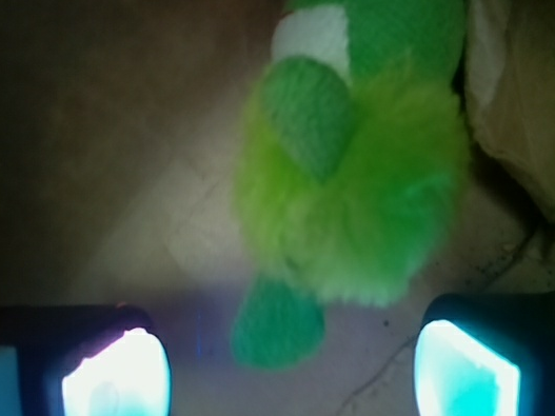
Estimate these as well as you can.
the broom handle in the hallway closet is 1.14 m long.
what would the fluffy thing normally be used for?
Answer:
playing or cuddling
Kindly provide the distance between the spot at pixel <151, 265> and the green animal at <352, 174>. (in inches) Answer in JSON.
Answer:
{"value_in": 2}
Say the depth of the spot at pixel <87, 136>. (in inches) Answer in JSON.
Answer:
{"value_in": 3}
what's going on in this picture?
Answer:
a fuzzy green plush toy is lying on a dim floor, with two brightly lit gripper tips at the bottom corners.
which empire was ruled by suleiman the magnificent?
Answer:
the ottoman empire
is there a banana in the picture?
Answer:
no, there isn't
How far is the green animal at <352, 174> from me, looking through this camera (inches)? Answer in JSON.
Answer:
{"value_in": 2}
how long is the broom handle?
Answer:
1.14 m
